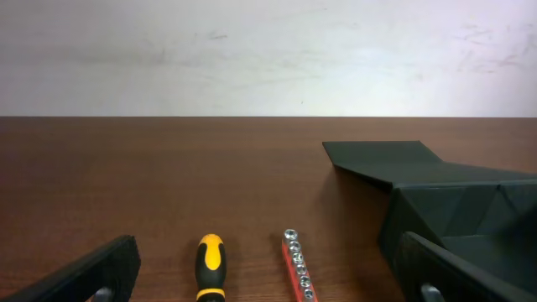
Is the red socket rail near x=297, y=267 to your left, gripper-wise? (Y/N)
N

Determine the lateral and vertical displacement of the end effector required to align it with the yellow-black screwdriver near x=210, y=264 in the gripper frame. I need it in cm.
5.6 centimetres to the left, 13.6 centimetres down

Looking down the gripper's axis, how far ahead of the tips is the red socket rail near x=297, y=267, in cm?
11.8 centimetres

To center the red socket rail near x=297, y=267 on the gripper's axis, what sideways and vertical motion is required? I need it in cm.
2.7 centimetres to the right, 14.5 centimetres down

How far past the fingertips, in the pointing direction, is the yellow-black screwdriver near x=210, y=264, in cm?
11.2 centimetres

